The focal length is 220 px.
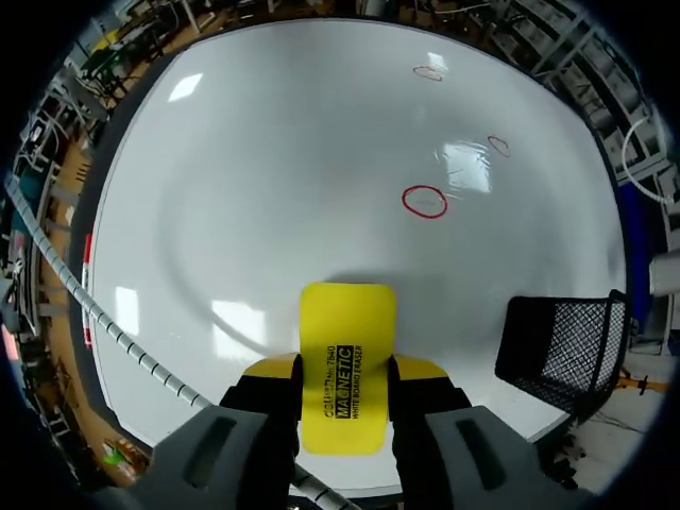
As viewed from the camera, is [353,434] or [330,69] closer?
[353,434]

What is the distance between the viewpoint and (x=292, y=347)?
5.33 inches

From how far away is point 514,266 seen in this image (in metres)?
0.150

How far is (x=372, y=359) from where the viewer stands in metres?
0.098

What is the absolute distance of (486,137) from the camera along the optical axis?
0.164m

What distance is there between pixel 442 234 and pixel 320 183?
94mm

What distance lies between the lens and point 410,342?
0.139 m

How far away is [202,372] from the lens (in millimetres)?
129

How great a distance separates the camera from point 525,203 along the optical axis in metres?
0.158

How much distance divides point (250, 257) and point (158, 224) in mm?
99

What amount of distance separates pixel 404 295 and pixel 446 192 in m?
0.085

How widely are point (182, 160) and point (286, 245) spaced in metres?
0.134

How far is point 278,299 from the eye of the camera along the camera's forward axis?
0.455ft

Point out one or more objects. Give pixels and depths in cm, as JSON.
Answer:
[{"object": "yellow eraser", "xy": [345, 362], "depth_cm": 9.7}]

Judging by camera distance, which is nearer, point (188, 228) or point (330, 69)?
point (188, 228)

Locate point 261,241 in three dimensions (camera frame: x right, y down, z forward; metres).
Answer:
(-0.056, -0.012, 0.142)

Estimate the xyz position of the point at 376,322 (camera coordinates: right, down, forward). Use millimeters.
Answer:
(14, 29, 101)

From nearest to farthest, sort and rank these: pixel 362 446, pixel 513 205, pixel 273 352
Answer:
pixel 362 446, pixel 273 352, pixel 513 205
